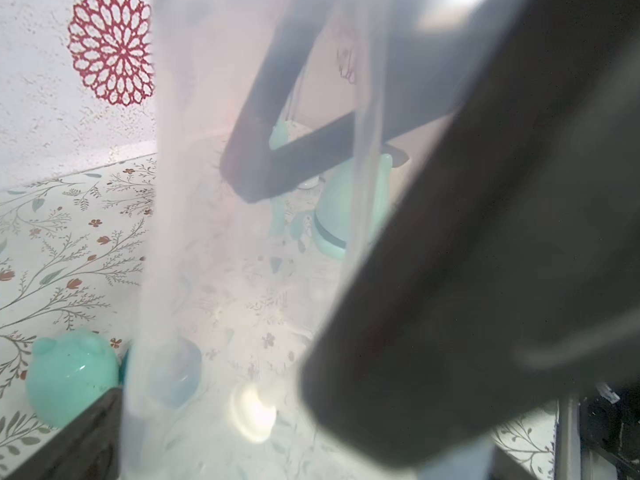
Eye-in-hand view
How far is pixel (56, 72) beyond pixel (17, 21) as seen from the camera?
a) 0.033 m
b) 0.057 m
c) 0.019 m
d) 0.011 m
-> b
what depth is pixel (104, 421) at
a) 0.073 m
b) 0.155 m
-> a
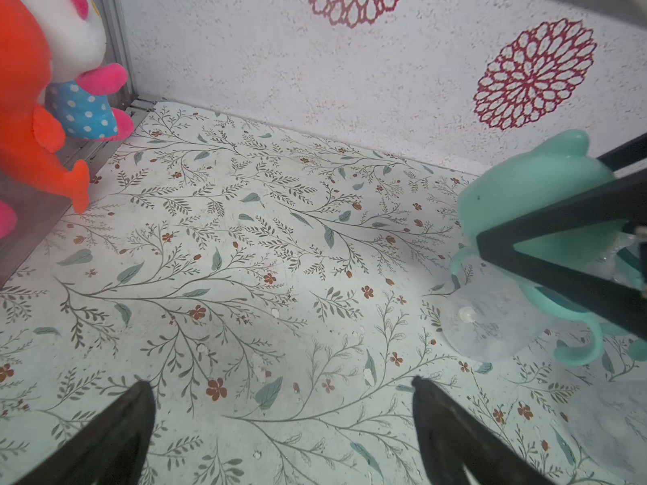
How far is pixel (403, 249) beyond pixel (198, 217) as seen from the camera?
a) 0.019 m
b) 0.069 m
c) 0.036 m
d) 0.010 m
-> b
what depth is pixel (520, 133) at
a) 0.334 m
b) 0.192 m
c) 0.584 m
d) 0.110 m
-> c
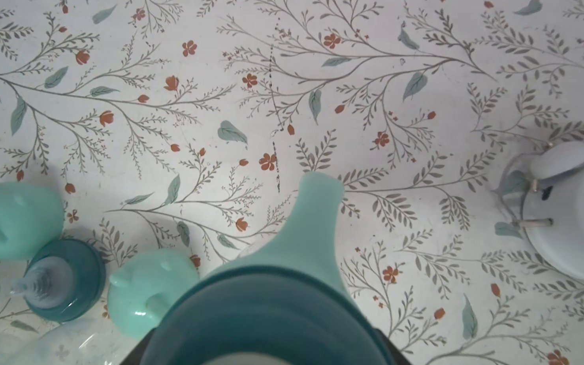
what depth is pixel (373, 36) at
a) 0.409 m
b) 0.284 m
-> b
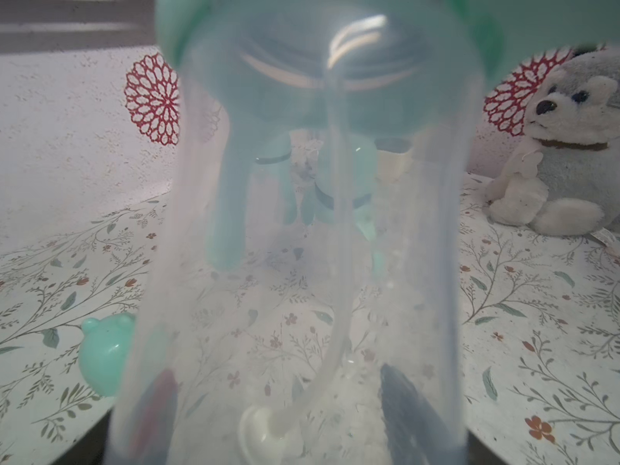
what depth is pixel (457, 255) at
a) 0.040 m
b) 0.183 m
c) 0.392 m
d) 0.085 m
-> c
